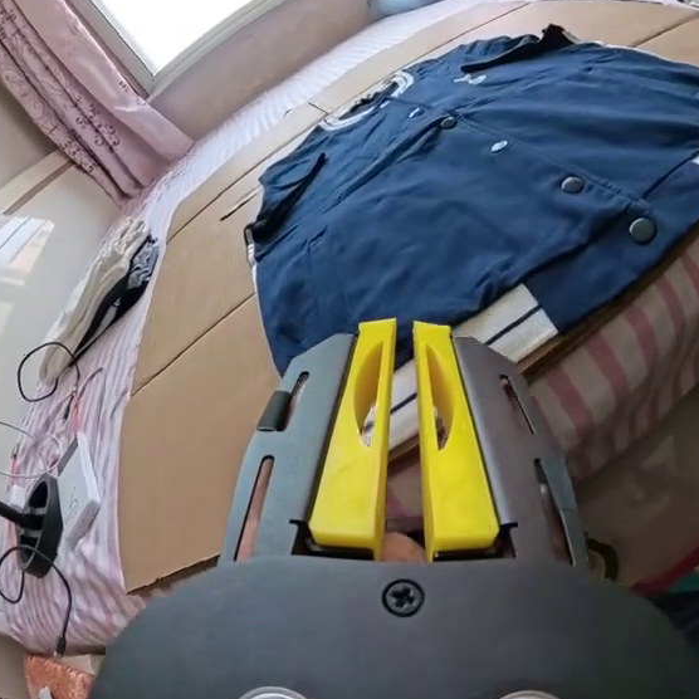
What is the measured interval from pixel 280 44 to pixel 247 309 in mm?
2126

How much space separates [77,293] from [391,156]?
0.91 metres

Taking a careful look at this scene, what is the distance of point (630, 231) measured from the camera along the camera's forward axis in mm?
191

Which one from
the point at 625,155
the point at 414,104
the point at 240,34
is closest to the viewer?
the point at 625,155

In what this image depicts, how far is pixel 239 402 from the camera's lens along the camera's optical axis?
337mm

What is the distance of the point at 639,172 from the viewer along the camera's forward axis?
20.7cm

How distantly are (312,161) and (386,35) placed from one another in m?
1.16

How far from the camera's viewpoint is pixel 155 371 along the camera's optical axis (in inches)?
18.95

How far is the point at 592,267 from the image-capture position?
20.1cm

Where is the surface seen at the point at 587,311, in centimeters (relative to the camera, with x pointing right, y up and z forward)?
(15.2, 2.3, 19.3)

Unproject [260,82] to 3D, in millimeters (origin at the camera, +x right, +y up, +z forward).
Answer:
(-582, 1575, 1733)

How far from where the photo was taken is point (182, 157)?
1.75 meters

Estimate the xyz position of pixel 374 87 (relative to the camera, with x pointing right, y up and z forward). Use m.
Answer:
(0.042, 0.618, 0.698)

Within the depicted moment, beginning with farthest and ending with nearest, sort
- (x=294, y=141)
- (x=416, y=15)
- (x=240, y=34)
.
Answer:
(x=240, y=34) > (x=416, y=15) > (x=294, y=141)

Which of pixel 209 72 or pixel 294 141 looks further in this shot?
pixel 209 72

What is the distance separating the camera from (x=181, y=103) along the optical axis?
66.95 inches

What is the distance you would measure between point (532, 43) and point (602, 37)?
0.14 metres

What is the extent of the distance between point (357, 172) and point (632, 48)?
489 mm

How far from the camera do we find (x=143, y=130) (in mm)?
1625

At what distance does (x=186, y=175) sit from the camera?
1.33 metres

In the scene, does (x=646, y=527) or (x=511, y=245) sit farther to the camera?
(x=646, y=527)

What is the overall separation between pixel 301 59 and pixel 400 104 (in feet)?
5.93

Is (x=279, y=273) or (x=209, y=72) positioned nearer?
(x=279, y=273)
